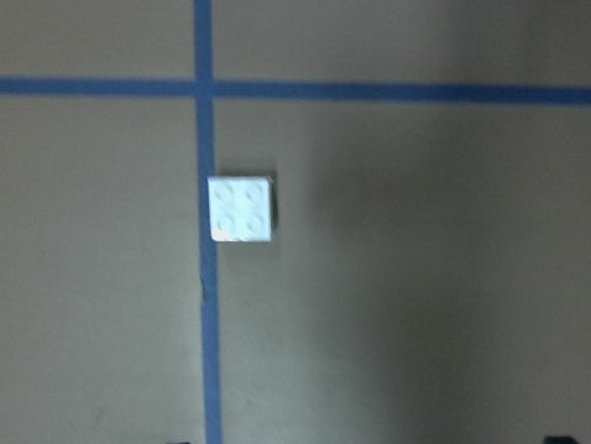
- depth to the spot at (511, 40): 12.2 inches
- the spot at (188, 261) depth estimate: 13.4 inches
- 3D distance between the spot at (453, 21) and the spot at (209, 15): 5.2 inches
